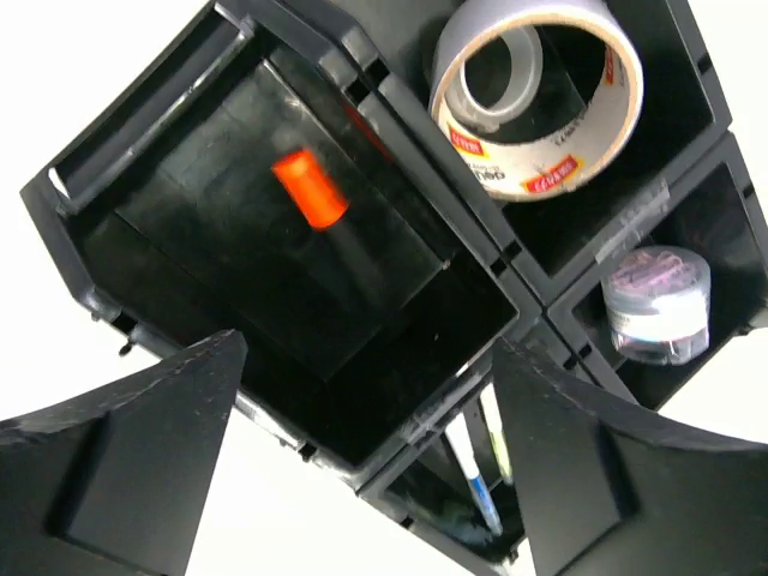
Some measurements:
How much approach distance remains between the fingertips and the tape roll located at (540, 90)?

15.9 centimeters

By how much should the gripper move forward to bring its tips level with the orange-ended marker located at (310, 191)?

9.5 centimeters

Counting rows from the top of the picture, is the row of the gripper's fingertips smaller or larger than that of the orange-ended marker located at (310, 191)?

larger

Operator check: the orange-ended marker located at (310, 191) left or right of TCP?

left

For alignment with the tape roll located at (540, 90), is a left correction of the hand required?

no

